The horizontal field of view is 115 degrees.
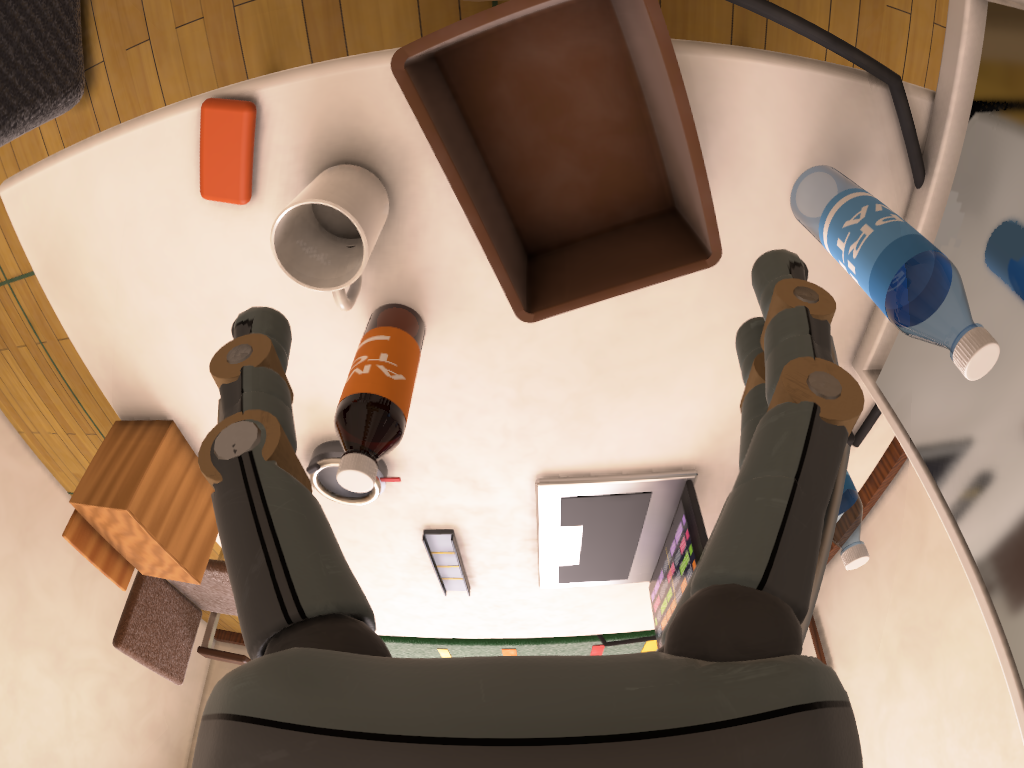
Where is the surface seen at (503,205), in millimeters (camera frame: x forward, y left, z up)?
(419, 7, 153)

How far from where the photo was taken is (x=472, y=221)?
1.131 feet

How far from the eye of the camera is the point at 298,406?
596 millimetres

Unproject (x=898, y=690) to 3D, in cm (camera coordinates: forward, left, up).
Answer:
(156.4, -178.6, -141.6)

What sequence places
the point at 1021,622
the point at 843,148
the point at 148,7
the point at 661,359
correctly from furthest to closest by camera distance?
the point at 148,7
the point at 661,359
the point at 843,148
the point at 1021,622

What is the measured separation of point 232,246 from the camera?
44.5 cm

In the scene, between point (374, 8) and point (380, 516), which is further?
point (374, 8)

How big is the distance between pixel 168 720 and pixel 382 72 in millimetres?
4284

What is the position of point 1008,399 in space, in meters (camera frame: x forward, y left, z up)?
(0.281, -0.415, -0.013)

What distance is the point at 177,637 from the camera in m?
1.598

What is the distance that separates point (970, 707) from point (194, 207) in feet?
8.530

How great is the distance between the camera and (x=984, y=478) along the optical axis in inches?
12.11

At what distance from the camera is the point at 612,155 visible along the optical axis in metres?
0.390

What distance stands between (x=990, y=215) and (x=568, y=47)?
0.386 m

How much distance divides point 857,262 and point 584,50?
26.3 cm

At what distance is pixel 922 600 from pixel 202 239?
259.1 cm

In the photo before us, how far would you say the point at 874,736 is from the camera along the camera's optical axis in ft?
5.371

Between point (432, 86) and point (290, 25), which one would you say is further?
point (290, 25)

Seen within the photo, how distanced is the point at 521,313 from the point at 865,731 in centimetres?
288.9

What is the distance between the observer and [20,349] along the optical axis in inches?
56.65

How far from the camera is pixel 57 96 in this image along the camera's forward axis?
2.389ft

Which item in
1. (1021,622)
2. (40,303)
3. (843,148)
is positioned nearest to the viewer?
(1021,622)

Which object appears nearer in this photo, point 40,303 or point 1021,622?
point 1021,622
